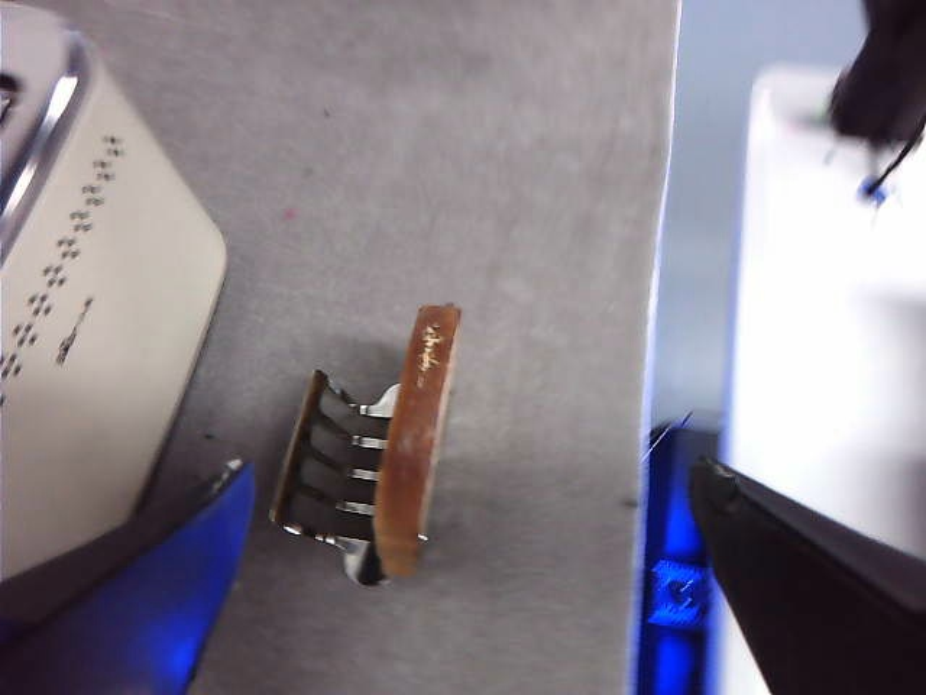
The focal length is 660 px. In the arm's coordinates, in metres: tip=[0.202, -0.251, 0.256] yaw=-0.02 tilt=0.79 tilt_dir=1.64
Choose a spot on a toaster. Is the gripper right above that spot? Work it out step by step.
Toaster: at (113, 254)
Going straight down, the gripper lands at: (520, 587)
Gap right in the image: about -0.180 m
Gap up in the image: about 0.140 m
Image right, in the arm's axes = (cos(yaw), sin(yaw)) = (cos(-0.02), sin(-0.02)) = (1.000, -0.020)
Image up, in the arm's axes = (-sin(yaw), cos(yaw)) = (0.020, 1.000)
Move = gap right * image right + gap up * image up = -0.180 * (1.000, -0.020) + 0.140 * (0.020, 1.000) = (-0.177, 0.144) m
Goal = tip + move = (0.202, -0.251) + (-0.177, 0.144) = (0.025, -0.107) m
Distance to move = sqrt((-0.177)^2 + 0.144^2) = 0.228 m
Lined up (within 0.02 m)? 0.228 >= 0.02, so no
